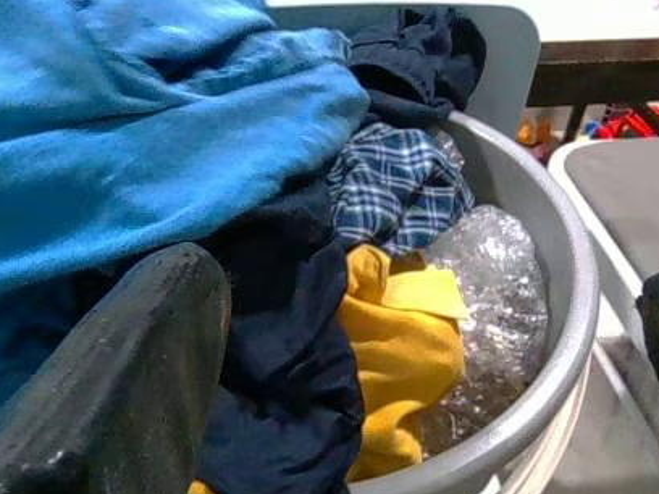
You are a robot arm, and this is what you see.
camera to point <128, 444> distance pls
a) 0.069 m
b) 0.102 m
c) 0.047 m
a)
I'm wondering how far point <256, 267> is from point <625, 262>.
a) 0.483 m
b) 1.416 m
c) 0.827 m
a)
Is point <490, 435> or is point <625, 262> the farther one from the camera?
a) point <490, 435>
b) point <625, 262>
b)
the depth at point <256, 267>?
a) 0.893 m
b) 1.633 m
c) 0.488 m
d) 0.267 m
d)
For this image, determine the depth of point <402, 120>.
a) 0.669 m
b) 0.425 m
b)
